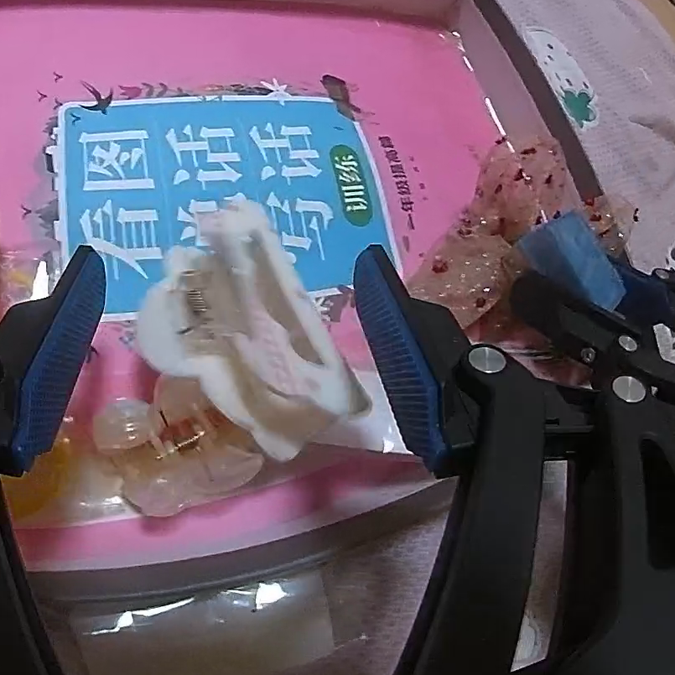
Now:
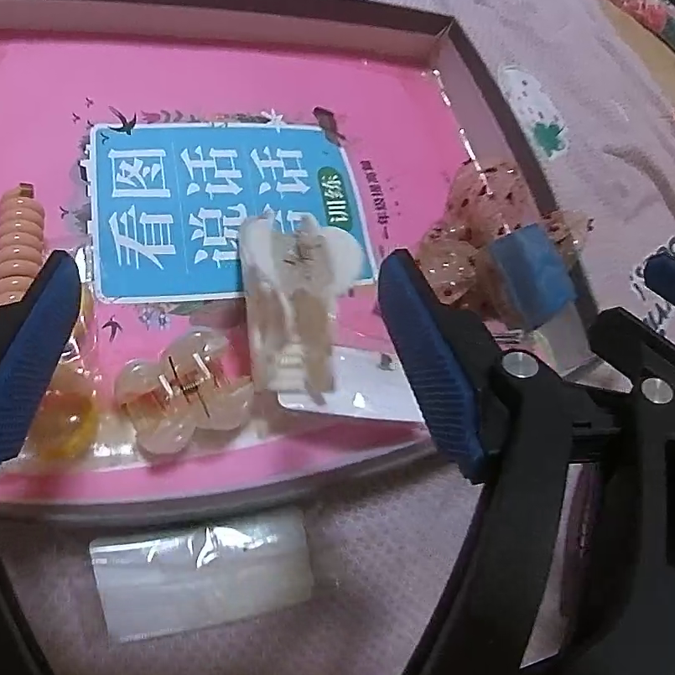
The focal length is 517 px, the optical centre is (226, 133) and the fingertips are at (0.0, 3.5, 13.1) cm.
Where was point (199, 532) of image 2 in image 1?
[201, 600]
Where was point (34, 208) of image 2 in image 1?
out of view
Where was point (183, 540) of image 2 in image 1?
[182, 611]
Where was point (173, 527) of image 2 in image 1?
[170, 601]
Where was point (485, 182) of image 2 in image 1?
[520, 164]
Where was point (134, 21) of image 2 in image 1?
out of view
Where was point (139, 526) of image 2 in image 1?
[131, 602]
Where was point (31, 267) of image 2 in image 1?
out of view
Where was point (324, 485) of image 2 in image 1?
[344, 544]
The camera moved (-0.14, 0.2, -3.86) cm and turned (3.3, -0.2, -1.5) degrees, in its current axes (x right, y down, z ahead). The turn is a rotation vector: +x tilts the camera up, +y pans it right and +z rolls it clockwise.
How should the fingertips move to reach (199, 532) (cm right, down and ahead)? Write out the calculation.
Match in image 1: (201, 600)
Lens distortion: too large to triangulate
Estimated depth ≈ 12.5 cm
Right of the camera ≈ -0.9 cm
Down from the camera ≈ 12.4 cm
From the fingertips = (right, down, depth) - fingertips = (-0.9, 12.4, 12.5) - (0.0, 3.5, 13.1) = (-0.9, 8.9, -0.6) cm
Would closing now pinch that exact spot? no
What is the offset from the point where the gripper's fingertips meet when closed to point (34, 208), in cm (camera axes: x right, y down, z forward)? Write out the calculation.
Match in image 1: out of view, so can't triangulate
Estimated depth ≈ 17.1 cm
Right of the camera ≈ -6.7 cm
Down from the camera ≈ 2.6 cm
From the fingertips = (right, down, depth) - fingertips = (-6.7, 2.6, 17.1) - (0.0, 3.5, 13.1) = (-6.7, -0.9, 4.0) cm
Would closing now pinch that exact spot? no
